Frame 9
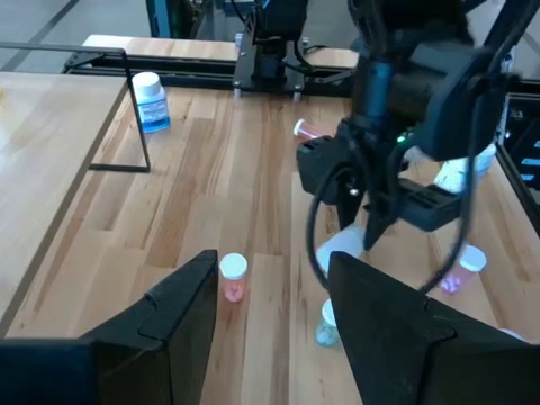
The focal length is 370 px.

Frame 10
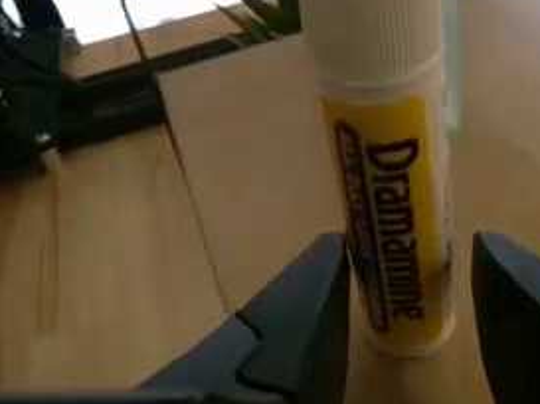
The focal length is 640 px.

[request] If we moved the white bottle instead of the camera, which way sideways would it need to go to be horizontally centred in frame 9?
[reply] right
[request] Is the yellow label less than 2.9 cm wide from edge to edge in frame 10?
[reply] yes
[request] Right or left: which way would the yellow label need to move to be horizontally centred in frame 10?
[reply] left
